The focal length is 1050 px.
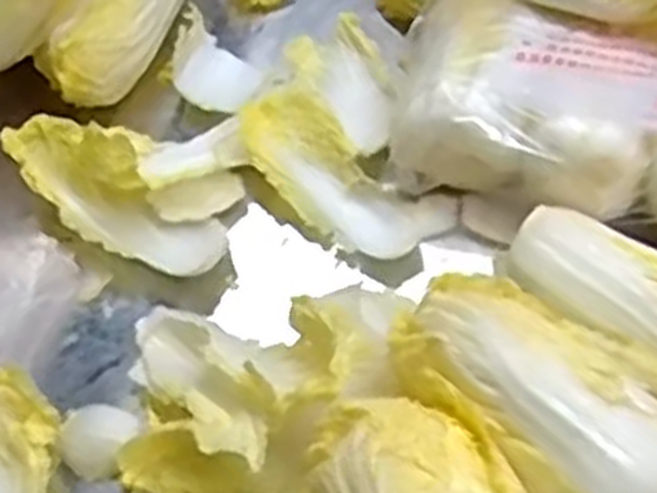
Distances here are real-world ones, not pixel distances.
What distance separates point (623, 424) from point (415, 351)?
85 millimetres

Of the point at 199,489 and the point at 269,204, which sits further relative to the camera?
the point at 269,204

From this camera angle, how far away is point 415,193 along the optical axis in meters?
0.532

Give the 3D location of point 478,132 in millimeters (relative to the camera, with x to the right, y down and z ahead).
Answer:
(71, -54, 496)

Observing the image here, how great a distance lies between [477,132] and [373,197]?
0.074 m

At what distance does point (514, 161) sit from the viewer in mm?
501

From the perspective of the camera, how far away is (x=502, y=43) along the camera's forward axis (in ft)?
1.720

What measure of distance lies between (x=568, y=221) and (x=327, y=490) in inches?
6.86

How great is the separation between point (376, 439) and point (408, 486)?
0.81 inches

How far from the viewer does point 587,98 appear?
1.623 ft

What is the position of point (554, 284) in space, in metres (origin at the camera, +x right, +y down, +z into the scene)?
(0.103, 0.017, 0.486)

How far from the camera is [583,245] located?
0.484 meters

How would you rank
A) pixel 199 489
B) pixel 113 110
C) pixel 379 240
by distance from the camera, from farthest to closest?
pixel 113 110, pixel 379 240, pixel 199 489

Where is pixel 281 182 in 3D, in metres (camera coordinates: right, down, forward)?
(-0.024, -0.033, 0.538)

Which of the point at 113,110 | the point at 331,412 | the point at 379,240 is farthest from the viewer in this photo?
the point at 113,110

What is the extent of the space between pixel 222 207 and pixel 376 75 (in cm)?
11.8

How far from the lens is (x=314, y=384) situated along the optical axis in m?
0.436

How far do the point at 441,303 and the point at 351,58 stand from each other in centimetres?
20.1

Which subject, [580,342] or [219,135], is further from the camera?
[219,135]

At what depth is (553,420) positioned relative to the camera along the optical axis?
403mm

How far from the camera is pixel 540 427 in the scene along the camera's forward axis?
0.405m

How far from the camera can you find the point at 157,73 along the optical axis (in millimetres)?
599

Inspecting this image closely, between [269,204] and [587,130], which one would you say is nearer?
[587,130]
